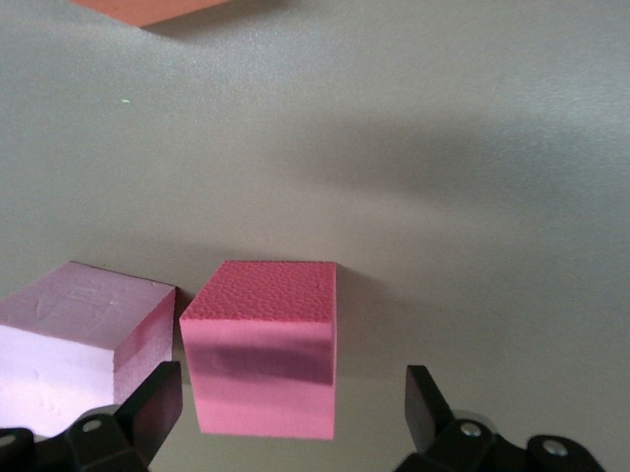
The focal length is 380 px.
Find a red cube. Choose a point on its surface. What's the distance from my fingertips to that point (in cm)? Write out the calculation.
Where the fingertips would meet: at (294, 384), depth ≈ 16.4 cm
Red cube: at (264, 359), depth ≈ 15.2 cm
Ahead = object depth − fingertip depth = 15.2 − 16.4 = -1.2 cm
Right of the fingertips ≈ -1.1 cm
Down from the fingertips ≈ -1.4 cm
Distance = √(ahead² + right² + down²) = √((-1.2)² + (-1.1)² + (-1.4)²) = 2.1 cm
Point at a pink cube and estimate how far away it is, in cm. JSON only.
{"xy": [84, 339], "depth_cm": 16.0}
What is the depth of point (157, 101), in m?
0.178
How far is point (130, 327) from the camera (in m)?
0.173
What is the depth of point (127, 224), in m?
0.201
